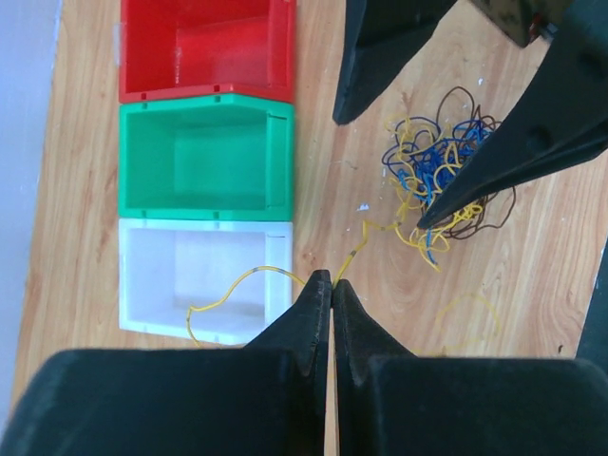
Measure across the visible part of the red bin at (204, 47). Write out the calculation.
Real span ≈ 18.4 cm
Edge pixels: (121, 51), (294, 51)
Apparent span = 294 − 121 = 173 px
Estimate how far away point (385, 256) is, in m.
0.427
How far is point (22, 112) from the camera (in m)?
0.542
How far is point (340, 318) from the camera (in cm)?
10.1
